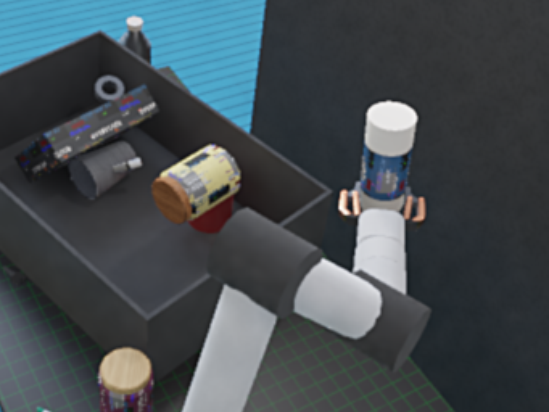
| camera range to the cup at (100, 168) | 1.5m |
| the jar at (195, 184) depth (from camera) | 1.4m |
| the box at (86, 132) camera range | 1.5m |
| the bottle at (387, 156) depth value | 1.1m |
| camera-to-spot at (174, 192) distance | 1.3m |
